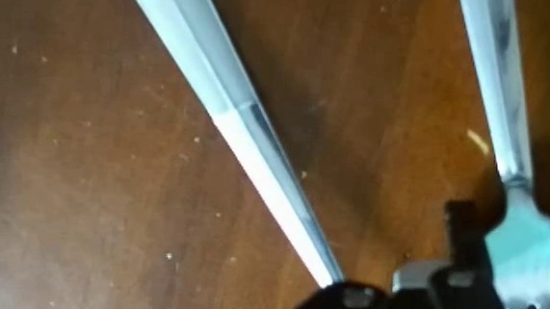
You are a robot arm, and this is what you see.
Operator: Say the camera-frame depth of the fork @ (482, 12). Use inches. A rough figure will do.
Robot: 6 inches.
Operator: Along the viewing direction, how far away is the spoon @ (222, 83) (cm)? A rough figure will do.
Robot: 17 centimeters.
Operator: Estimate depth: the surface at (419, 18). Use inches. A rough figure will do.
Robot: 6 inches.
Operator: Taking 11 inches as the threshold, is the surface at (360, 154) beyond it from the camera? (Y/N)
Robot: N.
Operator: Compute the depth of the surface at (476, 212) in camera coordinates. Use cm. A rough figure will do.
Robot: 15 centimeters.
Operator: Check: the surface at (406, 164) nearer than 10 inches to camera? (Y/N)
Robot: Y.
